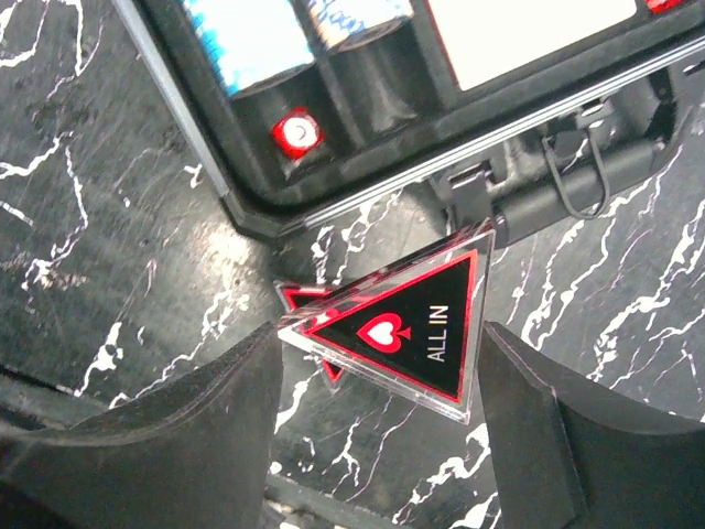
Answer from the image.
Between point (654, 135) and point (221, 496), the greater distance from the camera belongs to point (654, 135).
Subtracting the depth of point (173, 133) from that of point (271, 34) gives -4.8 centimeters.
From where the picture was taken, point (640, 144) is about 23.6 centimeters away.
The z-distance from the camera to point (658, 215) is 26.9 centimeters.
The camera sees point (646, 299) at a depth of 28.2 centimeters.
